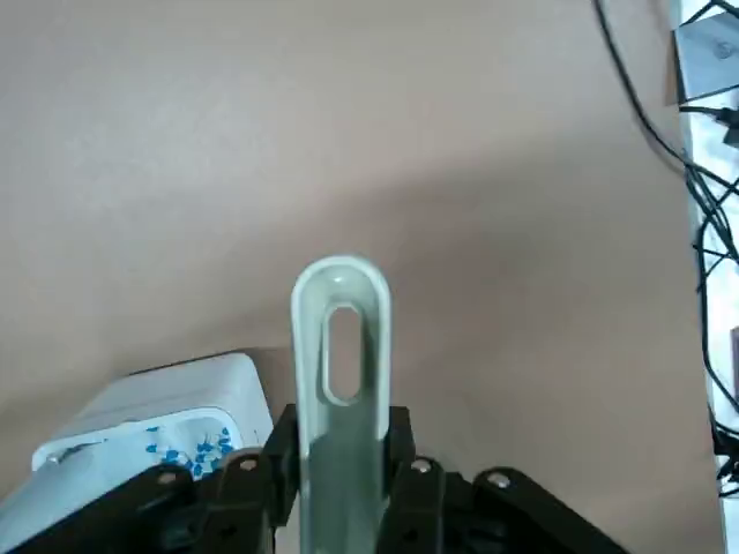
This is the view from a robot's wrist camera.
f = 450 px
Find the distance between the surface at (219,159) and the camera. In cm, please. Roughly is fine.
39 cm
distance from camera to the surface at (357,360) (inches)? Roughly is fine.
18 in
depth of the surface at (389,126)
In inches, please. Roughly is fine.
16 in
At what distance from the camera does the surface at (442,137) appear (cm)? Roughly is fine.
40 cm
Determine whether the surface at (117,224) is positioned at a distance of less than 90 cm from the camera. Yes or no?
yes
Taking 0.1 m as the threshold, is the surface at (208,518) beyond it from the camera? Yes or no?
no
